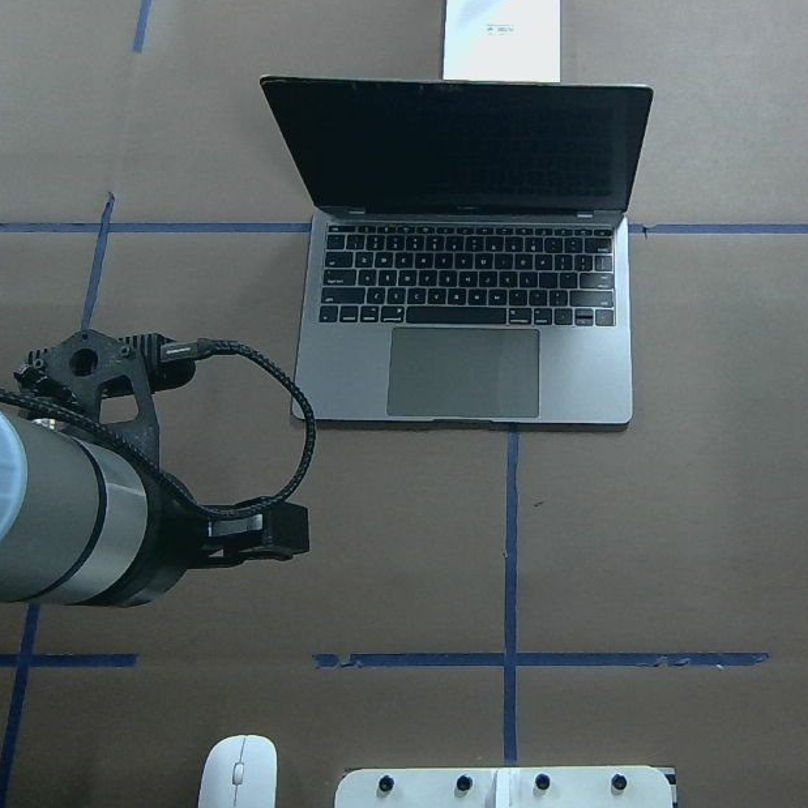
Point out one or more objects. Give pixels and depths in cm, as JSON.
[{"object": "silver grey laptop", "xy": [469, 255], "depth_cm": 87.7}, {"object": "white computer mouse", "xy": [239, 769], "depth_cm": 70.5}]
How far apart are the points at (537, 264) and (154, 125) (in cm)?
42.2
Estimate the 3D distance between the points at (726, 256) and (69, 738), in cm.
70.6
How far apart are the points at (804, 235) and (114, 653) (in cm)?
72.6
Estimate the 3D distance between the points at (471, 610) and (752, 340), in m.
0.355
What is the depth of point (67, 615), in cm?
76.3
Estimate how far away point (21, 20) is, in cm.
97.8
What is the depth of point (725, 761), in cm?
73.2
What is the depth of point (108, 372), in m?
0.467
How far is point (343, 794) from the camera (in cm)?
70.6
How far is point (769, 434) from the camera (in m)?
0.826
